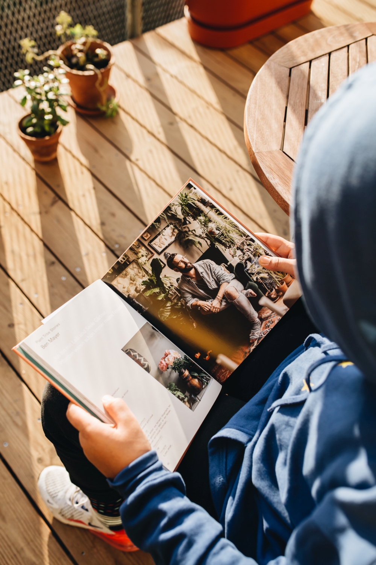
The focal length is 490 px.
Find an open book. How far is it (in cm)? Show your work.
Location: (164, 321)
Opposite edges: (81, 405), (252, 233)
Size in the image = sqrt((252 - 81)^2 + (405 - 233)^2) = 243 px
Actual size: about 41.1 cm
Depth = focal length * actual size / size in the image = 490 * 41.1 / 243 = 82.9 cm
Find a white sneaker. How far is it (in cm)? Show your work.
Location: (67, 500)
Opposite edges: (41, 472), (110, 534)
Size in the image = sqrt((110 - 41)^2 + (534 - 472)^2) = 93 px
Actual size: about 19.4 cm
Depth = focal length * actual size / size in the image = 490 * 19.4 / 93 = 102.2 cm
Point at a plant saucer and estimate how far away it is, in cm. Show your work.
Location: (91, 110)
Opposite edges: (74, 109), (118, 96)
Size in the image = sqrt((118 - 74)^2 + (109 - 96)^2) = 46 px
Actual size: about 14.6 cm
Depth = focal length * actual size / size in the image = 490 * 14.6 / 46 = 155.5 cm
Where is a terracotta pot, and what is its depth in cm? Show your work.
Location: (87, 78)
Opposite edges: (91, 42), (91, 109)
Size in the image = 109 - 42 = 67 px
Actual size: about 20.7 cm
Depth = focal length * actual size / size in the image = 490 * 20.7 / 67 = 151.4 cm
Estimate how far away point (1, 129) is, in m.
1.53
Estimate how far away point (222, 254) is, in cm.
83.9
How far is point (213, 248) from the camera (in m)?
0.84
